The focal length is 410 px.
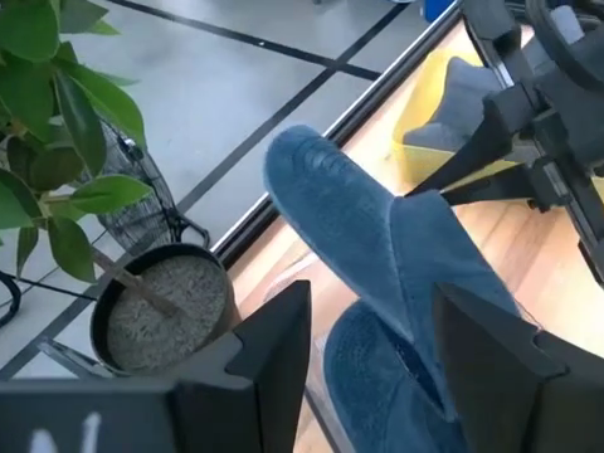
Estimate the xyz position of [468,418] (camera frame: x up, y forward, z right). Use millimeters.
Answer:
(-40, 81, 35)

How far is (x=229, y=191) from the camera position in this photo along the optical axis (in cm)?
184.4

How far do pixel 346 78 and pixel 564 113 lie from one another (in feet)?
6.932

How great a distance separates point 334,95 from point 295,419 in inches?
84.37

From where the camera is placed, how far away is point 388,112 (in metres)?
0.582

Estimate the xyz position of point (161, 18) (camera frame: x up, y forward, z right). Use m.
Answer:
(1.513, 3.050, -1.012)

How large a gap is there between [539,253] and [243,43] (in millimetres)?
2560

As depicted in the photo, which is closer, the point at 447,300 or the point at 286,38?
the point at 447,300

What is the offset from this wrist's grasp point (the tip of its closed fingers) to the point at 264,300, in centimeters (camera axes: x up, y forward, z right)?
(-6.1, 34.3, -5.9)

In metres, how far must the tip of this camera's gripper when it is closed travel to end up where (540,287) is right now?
0.352

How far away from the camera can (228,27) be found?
2.771 m

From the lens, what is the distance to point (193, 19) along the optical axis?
294.1cm

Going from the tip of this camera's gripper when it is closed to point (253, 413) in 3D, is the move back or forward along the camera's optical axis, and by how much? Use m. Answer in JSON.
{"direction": "back", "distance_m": 0.050}

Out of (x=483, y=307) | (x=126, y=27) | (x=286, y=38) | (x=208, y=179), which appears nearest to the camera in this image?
(x=483, y=307)

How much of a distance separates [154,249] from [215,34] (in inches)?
106.46

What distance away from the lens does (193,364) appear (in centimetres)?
6.5

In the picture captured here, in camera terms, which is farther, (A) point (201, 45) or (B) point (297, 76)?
(A) point (201, 45)

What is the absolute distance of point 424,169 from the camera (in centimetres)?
46.3

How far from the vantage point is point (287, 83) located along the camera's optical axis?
224.0cm

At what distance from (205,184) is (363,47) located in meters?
1.209

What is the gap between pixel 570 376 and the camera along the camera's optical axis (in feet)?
0.182

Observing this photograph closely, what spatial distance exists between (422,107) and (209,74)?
7.226 ft

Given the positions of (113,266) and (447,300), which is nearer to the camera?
(447,300)

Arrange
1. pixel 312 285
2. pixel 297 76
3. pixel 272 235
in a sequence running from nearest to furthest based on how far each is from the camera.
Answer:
pixel 312 285
pixel 272 235
pixel 297 76

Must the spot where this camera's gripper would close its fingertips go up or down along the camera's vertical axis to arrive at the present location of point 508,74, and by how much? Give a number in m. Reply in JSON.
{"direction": "up", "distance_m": 0.106}

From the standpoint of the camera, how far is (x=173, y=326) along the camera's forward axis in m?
0.355

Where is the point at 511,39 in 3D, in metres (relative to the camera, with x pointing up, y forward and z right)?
(0.104, 0.216, 0.116)
